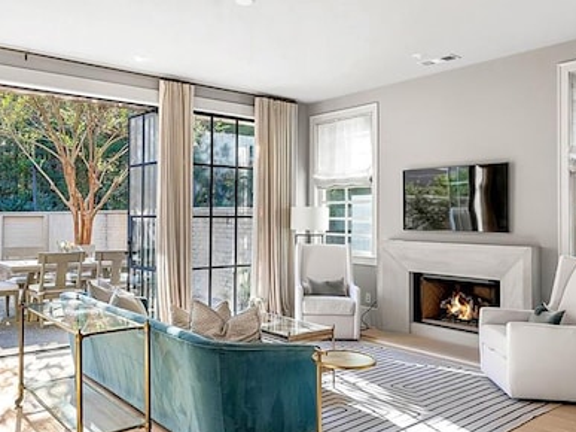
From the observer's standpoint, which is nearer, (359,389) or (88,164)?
(359,389)

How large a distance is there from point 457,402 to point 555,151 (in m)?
2.51

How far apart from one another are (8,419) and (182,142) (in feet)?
11.1

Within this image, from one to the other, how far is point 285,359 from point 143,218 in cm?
359

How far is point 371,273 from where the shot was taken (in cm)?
646

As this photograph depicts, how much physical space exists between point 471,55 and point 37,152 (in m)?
9.49

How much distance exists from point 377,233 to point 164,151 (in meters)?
2.67

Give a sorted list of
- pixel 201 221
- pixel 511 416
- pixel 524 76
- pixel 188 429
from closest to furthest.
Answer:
pixel 188 429 → pixel 511 416 → pixel 524 76 → pixel 201 221

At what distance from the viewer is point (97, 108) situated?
9496 mm

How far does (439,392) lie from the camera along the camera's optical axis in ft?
13.1

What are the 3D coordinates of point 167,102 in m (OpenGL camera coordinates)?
(-1.31, 1.23, -5.65)

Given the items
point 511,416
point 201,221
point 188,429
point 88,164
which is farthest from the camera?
point 88,164

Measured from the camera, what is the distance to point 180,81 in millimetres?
5815

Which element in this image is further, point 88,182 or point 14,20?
point 88,182

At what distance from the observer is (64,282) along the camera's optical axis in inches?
242

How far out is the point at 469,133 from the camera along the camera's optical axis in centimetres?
553

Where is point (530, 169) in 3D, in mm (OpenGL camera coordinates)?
(2243, 431, -5073)

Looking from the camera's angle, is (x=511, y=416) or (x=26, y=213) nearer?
(x=511, y=416)

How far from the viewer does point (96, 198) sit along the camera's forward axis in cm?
1055

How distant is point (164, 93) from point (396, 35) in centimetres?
251

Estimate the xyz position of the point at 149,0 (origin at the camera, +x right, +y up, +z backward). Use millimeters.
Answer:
(-977, 1510, -3673)

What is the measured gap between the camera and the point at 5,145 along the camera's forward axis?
1123 cm

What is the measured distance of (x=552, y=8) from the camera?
4048 millimetres
